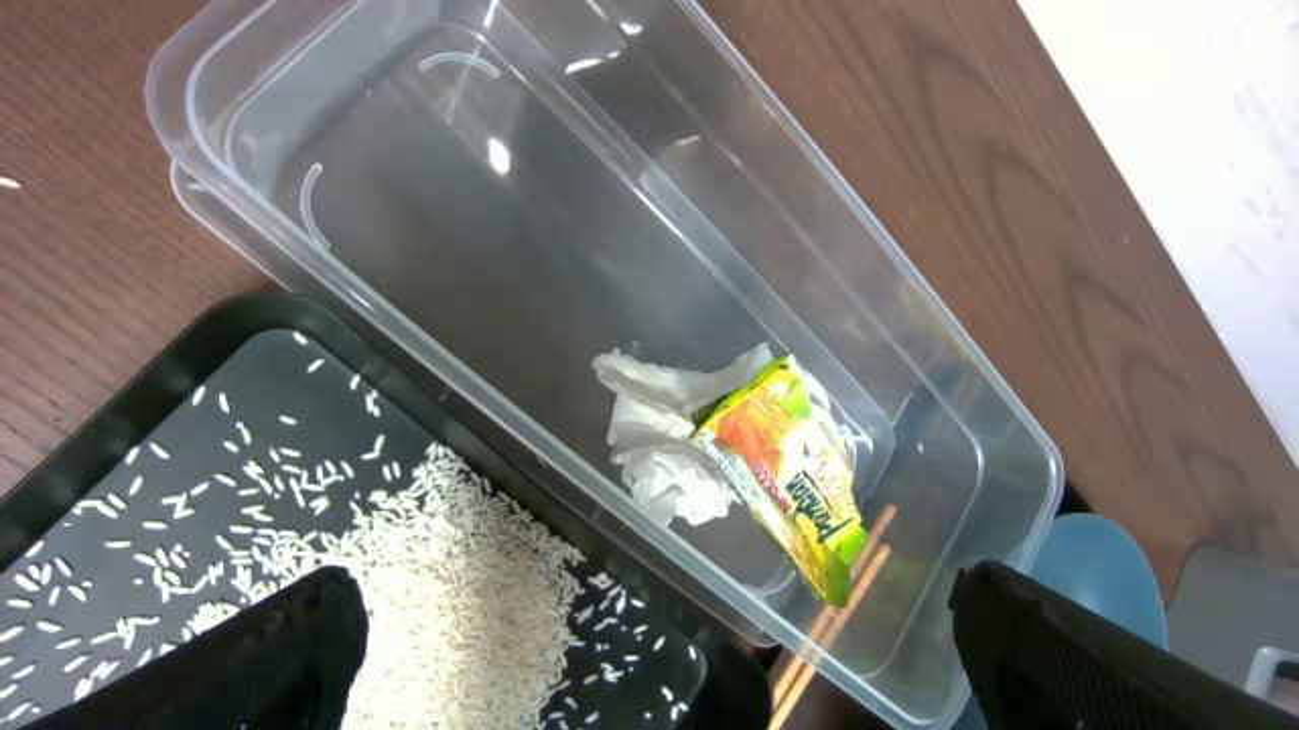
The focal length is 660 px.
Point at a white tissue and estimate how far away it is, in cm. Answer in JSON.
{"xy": [678, 489], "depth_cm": 26.5}
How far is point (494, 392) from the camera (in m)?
0.261
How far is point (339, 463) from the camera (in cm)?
24.5
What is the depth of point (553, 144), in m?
0.282
